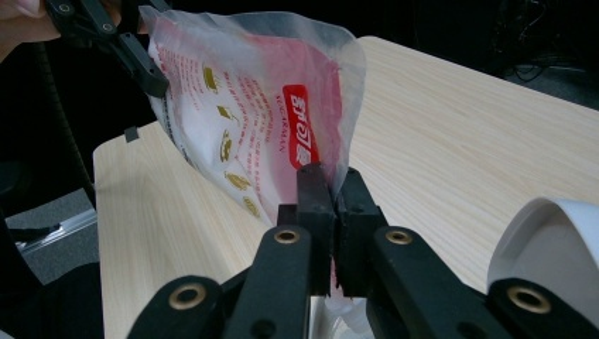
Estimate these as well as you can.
1. By what amount is the spot at pixel (91, 273) deeper than the white container at (551, 247)?
a: 244.9 cm
b: 122.2 cm
c: 61.0 cm
d: 30.4 cm
d
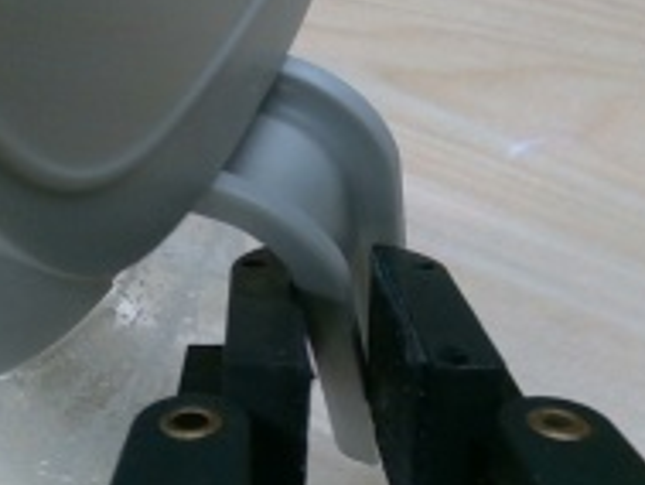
2. By what amount is the spot at pixel (329, 438) deeper than the white handle at (322, 172)?
a: 23.5 cm
b: 5.7 cm
c: 11.6 cm
d: 47.8 cm
b
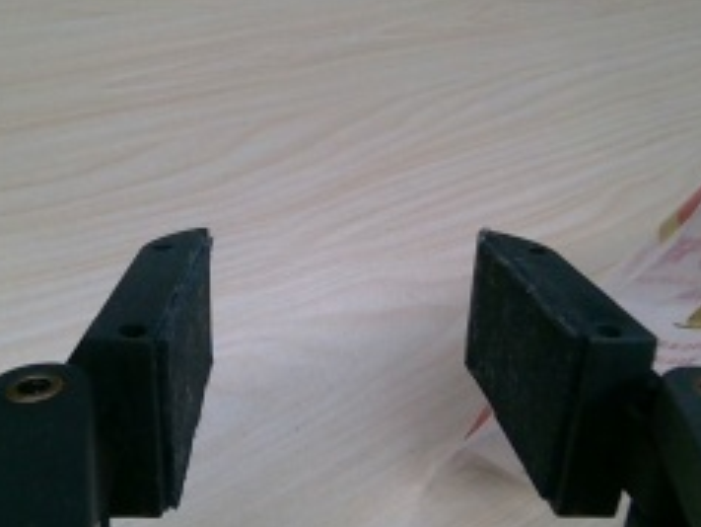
3. By what amount is the spot at pixel (666, 37) deeper than the spot at pixel (22, 235)?
a: 23.9 cm
b: 47.7 cm
a
